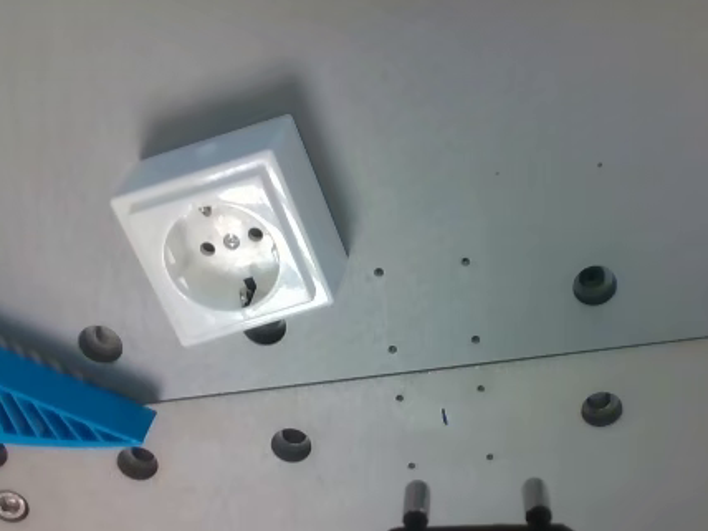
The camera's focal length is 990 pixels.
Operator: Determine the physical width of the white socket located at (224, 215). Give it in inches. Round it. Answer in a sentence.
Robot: My estimate is 3 in.
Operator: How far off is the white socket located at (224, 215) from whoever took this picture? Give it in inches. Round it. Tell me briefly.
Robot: 14 in from the camera.
